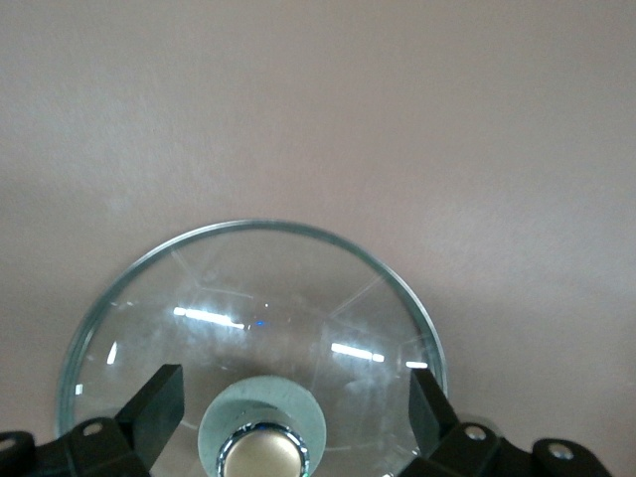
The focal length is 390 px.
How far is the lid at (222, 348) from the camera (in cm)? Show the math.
Actual span ≈ 23.3 cm
Edges: (70, 348), (440, 348)
Apparent span = 440 - 70 = 370 px
Depth = focal length × actual span / apparent span = 390 × 23.3 / 370 = 24.6 cm
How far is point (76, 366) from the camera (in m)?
0.229
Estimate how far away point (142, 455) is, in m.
0.120
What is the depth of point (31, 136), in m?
0.223
